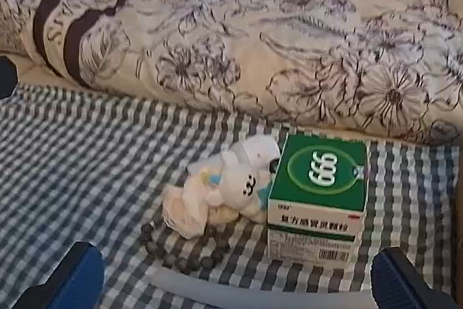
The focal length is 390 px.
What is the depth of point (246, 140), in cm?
41.8
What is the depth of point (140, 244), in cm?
36.0
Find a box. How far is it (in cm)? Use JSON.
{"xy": [320, 184], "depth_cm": 30.6}
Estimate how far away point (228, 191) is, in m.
0.352
